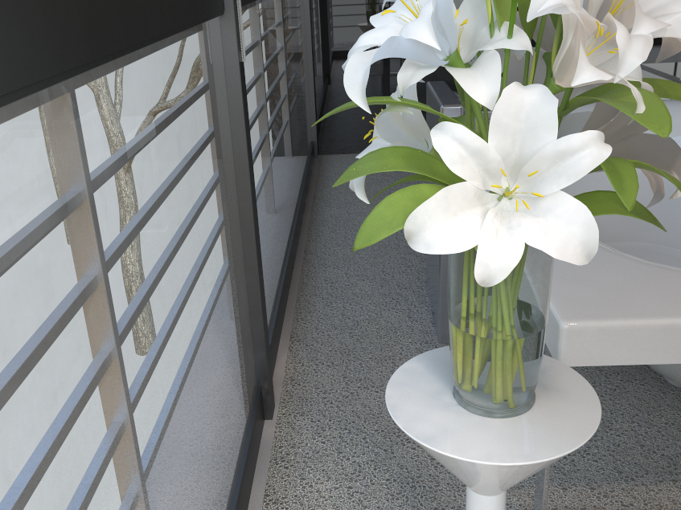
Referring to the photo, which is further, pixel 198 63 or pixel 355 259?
pixel 198 63

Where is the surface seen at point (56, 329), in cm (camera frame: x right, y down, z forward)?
(-128, 34, 320)

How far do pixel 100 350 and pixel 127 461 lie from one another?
1.58 ft

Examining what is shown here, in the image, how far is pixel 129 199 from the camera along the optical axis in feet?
27.3

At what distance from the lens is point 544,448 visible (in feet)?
3.06

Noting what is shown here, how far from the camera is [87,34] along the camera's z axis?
695 millimetres

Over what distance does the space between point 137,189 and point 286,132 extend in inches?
92.9

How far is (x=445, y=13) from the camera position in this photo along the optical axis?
0.74 metres

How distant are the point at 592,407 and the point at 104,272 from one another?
2.60m

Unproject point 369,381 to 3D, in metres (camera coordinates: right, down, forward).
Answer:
(0.08, 0.35, 1.97)

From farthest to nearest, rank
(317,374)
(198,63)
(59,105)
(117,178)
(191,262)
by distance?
1. (117,178)
2. (198,63)
3. (59,105)
4. (317,374)
5. (191,262)

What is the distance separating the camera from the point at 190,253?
4.75 feet

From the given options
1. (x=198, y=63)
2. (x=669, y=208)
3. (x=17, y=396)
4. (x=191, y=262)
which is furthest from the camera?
(x=198, y=63)

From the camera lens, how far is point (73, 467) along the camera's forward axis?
1691 millimetres

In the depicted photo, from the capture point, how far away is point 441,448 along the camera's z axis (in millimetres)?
940

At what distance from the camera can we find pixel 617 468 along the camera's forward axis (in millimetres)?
1600

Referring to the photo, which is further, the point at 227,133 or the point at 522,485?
the point at 227,133

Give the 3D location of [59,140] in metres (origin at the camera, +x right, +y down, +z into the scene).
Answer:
(-1.30, -0.53, 3.27)

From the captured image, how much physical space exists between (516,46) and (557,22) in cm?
12

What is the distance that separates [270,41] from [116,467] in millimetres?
2111

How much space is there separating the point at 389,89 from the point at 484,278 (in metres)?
3.53

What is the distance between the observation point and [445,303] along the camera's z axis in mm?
2088
